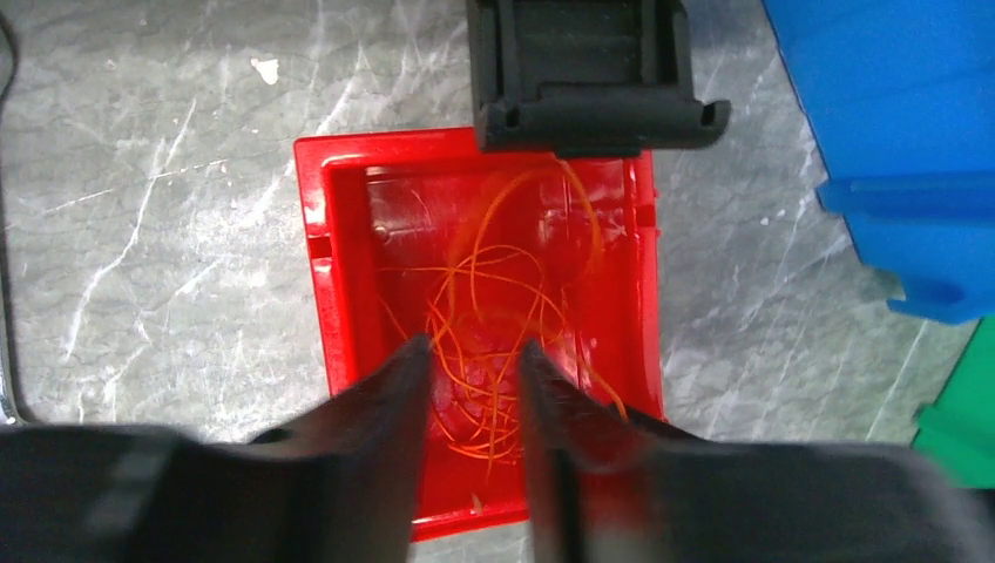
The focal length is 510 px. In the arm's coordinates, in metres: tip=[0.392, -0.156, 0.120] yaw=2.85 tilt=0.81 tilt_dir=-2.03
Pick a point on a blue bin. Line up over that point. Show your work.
Blue bin: at (889, 61)
Where the gripper would land: (447, 300)
Gap right in the image ≈ 0.175 m
Gap up in the image ≈ 0.106 m
Image right, in the arm's axes = (cos(yaw), sin(yaw)) = (cos(2.85), sin(2.85)) = (-0.958, 0.287)
Image up, in the arm's axes = (-sin(yaw), cos(yaw)) = (-0.287, -0.958)
Move = gap right * image right + gap up * image up = 0.175 * (-0.958, 0.287) + 0.106 * (-0.287, -0.958) = (-0.198, -0.051) m
Target = tip + move = (0.392, -0.156) + (-0.198, -0.051) = (0.194, -0.207) m
Length of the move = sqrt((-0.198)^2 + (-0.051)^2) = 0.204 m
Lined up before the move (within 0.02 m)? 0.204 >= 0.02, so no
